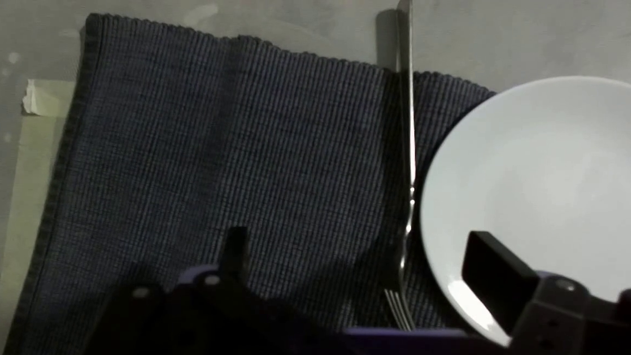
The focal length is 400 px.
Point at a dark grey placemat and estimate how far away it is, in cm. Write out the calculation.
Pixel: (231, 131)
Opposite edges: (46, 202), (388, 255)
Apparent span = sqrt((388 - 46)^2 + (255 - 202)^2) = 346 px
True span: about 20.3 cm
Depth = focal length * true span / apparent span = 400 * 20.3 / 346 = 23.5 cm
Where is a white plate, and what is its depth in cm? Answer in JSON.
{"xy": [531, 176], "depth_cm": 20.1}
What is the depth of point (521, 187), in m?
0.20
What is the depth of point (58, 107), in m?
0.25
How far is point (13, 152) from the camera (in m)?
0.25
